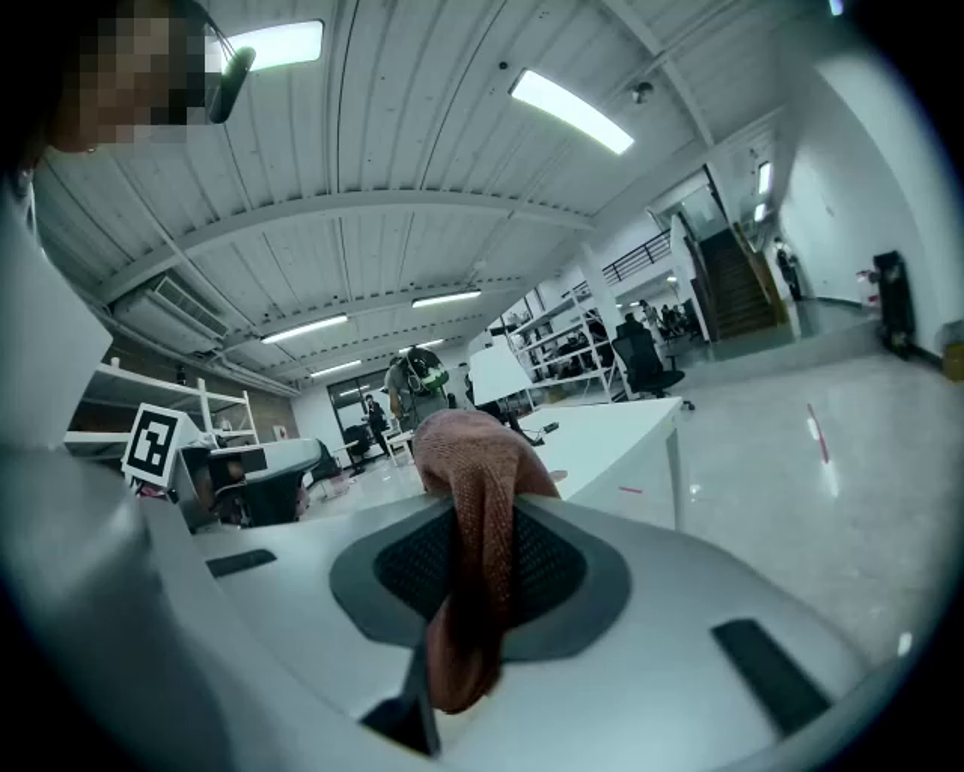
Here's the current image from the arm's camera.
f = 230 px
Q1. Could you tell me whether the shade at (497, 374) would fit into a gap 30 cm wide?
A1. yep

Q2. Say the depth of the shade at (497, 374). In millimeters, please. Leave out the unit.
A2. 748

